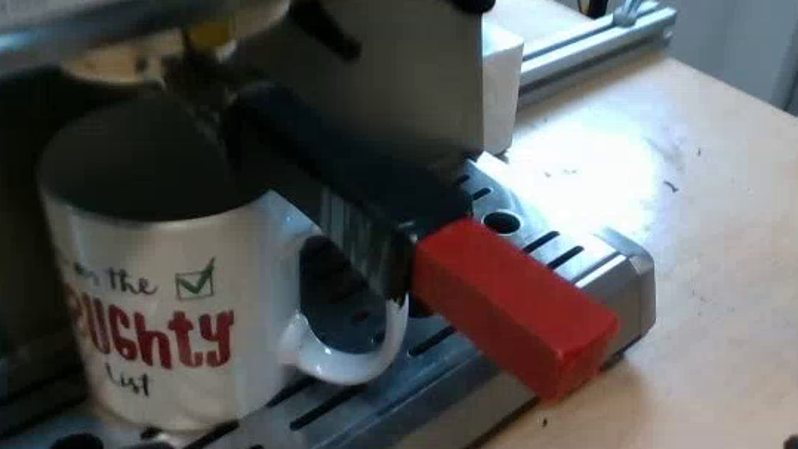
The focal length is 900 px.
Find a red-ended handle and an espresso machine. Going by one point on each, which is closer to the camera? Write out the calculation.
Red-ended handle: pixel (530, 320), depth ~ 18.8 cm
Espresso machine: pixel (356, 17), depth ~ 38.2 cm
Comparison: 18.8 < 38.2
Closer: red-ended handle
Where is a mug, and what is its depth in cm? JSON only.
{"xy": [178, 260], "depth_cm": 27.7}
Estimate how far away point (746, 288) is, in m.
0.520
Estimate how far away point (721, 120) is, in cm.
67.1
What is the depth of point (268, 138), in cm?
22.7
